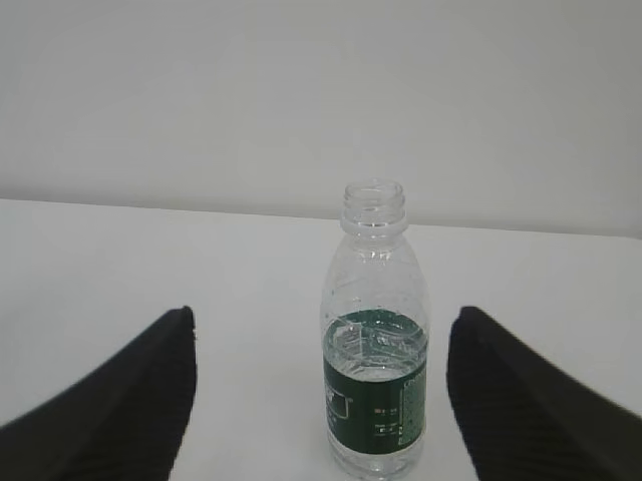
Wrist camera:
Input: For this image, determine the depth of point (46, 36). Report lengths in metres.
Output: 0.545 metres.
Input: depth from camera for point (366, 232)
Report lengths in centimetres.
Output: 23.2 centimetres.
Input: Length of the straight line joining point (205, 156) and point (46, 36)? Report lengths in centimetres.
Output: 21.1 centimetres.
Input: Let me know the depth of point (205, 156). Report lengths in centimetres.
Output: 58.2 centimetres.
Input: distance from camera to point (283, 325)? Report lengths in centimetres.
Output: 41.2 centimetres.
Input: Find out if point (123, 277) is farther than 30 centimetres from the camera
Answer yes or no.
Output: Yes.
